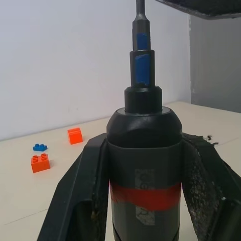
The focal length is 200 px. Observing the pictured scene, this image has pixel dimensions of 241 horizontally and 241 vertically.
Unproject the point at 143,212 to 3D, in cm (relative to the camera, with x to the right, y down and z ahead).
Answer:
(1.0, 3.8, 8.2)

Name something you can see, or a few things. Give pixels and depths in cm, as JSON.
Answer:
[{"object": "electric screwdriver", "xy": [143, 165], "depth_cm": 7.7}]

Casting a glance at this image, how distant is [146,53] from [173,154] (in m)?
0.041

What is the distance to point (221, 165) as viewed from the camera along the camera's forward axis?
6.5 cm

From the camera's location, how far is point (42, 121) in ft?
2.040

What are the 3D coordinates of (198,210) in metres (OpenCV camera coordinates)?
(0.028, 0.032, 0.069)

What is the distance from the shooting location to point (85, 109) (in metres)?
0.670

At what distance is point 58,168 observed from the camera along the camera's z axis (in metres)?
0.384

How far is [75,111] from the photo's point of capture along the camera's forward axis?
2.159 ft

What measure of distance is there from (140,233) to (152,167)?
0.032m

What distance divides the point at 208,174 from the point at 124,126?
3.4 centimetres

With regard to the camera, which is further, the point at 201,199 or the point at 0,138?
the point at 0,138

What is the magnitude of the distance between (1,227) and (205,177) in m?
0.282

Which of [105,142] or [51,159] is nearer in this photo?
[105,142]

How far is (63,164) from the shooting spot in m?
0.398

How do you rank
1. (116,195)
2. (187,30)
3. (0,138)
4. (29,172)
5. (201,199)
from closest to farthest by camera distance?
(201,199) < (116,195) < (29,172) < (0,138) < (187,30)

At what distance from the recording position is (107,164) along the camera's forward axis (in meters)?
0.084

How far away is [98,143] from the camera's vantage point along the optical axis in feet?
0.273
